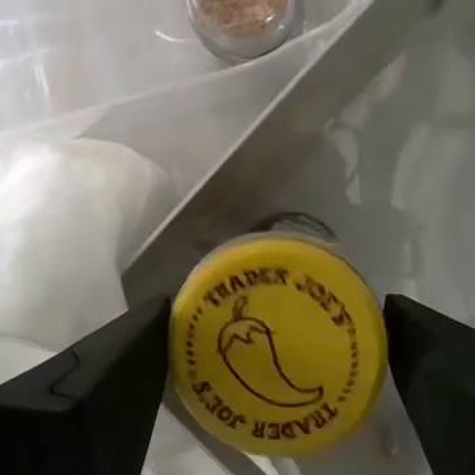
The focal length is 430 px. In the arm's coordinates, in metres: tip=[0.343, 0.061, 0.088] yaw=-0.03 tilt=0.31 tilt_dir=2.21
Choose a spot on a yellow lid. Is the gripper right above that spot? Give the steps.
Yellow lid: pixel (277, 340)
Going straight down, the gripper lands at: (282, 316)
Error right in the image ≈ 0.002 m
Error up in the image ≈ 0.001 m
Image right, in the arm's axes = (cos(yaw), sin(yaw)) = (cos(-0.03), sin(-0.03)) = (1.000, -0.030)
Image up, in the arm's axes = (-sin(yaw), cos(yaw)) = (0.030, 1.000)
Move = error right × image right + error up × image up = 0.002 × (1.000, -0.030) + 0.001 × (0.030, 1.000) = (0.002, 0.001) m
Target = tip + move = (0.343, 0.061) + (0.002, 0.001) = (0.345, 0.062) m
Distance to move = √(0.002² + 0.001²) = 0.002 m
Lined up (within 0.02 m)? 0.002 < 0.02, so yes
